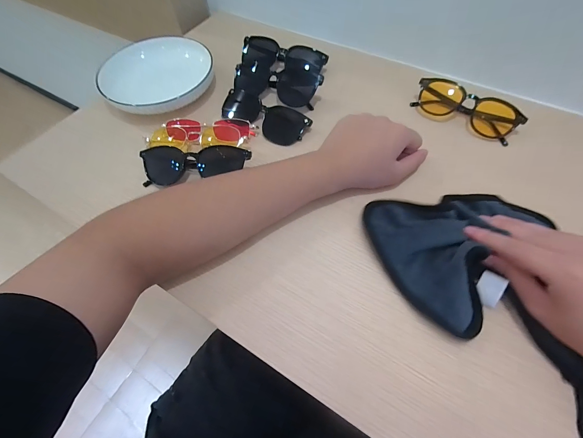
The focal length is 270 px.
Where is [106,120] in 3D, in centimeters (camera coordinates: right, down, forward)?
(-31.9, -17.1, 46.4)

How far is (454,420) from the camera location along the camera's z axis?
0.222 meters

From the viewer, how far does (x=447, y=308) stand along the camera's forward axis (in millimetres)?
248

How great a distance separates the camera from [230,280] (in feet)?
0.939

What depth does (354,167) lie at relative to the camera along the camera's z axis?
0.971ft

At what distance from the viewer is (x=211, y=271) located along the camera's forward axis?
0.292m

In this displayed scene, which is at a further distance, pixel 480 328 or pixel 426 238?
pixel 426 238

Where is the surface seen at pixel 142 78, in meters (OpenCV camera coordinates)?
(-0.230, -0.217, 0.415)

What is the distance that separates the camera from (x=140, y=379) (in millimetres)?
948

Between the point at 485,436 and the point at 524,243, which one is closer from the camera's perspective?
the point at 485,436

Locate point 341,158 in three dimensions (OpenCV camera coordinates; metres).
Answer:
(0.055, -0.066, 0.296)

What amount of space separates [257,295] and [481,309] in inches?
8.46

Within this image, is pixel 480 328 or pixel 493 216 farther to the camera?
pixel 493 216

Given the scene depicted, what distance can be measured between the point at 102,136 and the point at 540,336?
66.0cm

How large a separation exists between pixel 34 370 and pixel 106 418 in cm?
98.0

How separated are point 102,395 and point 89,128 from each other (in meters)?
0.919

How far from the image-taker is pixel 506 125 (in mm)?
362

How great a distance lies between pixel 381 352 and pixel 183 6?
688 millimetres

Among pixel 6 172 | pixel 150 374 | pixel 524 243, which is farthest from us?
pixel 150 374

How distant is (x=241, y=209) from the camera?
0.293 meters

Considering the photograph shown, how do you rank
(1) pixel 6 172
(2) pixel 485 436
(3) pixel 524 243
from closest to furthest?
(2) pixel 485 436 → (3) pixel 524 243 → (1) pixel 6 172

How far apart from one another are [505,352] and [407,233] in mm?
132

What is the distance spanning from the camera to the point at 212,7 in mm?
557
